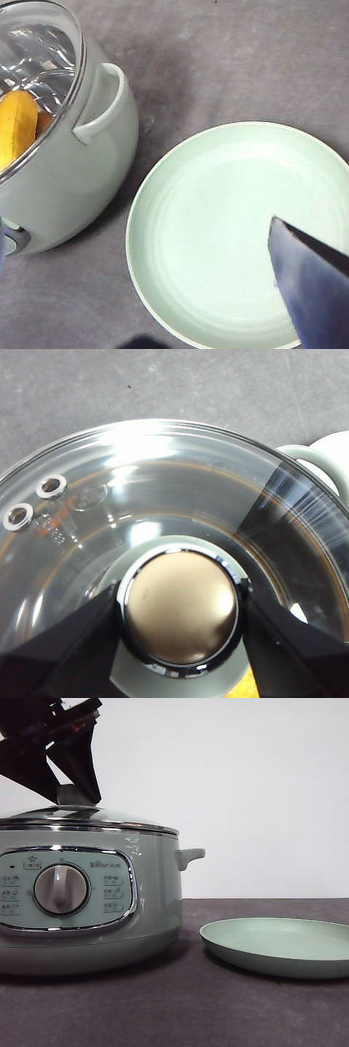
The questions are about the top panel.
How far must the jaws travel forward to reach the level of the steamer at [72, 175]?

22.4 centimeters

How far is the plate at [248, 231] in front of your fingers, counting only the direction they point?

20.7 centimeters

Do I correct left or right to get aligned with the yellow corn at [14, 127]?

left

With a tolerance of 4.4 centimeters, is the gripper pointed at the steamer at [72, 175]?

no

How far do I shift left or right to line up with the plate at [248, 231]?

right 9.4 centimeters

